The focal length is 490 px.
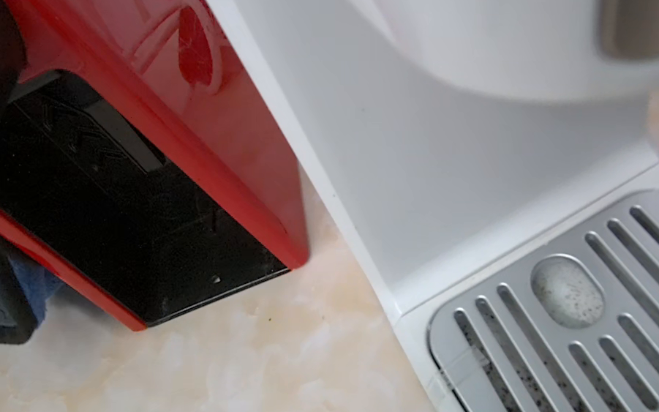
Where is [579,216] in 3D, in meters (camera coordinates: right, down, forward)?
(0.095, 0.004, 0.180)

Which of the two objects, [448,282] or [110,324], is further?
[110,324]

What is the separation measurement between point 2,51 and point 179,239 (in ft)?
0.487

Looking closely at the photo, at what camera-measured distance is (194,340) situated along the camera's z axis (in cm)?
25.3

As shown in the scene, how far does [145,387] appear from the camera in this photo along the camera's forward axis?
249mm

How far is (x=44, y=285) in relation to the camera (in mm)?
245

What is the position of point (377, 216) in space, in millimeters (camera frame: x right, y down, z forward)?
(16, 4, 161)

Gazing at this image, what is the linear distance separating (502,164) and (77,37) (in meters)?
0.144

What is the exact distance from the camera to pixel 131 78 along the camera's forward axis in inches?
7.36

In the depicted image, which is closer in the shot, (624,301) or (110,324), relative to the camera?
(624,301)

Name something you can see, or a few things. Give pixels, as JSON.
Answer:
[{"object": "white coffee machine", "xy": [438, 78]}]

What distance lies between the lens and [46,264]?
238 mm

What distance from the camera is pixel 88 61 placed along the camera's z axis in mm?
176

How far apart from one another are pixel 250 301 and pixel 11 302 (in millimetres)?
107

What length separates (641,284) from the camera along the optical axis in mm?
156

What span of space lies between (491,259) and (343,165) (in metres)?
0.075

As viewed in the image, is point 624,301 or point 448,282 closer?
point 624,301

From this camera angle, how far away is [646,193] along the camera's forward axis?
173 mm
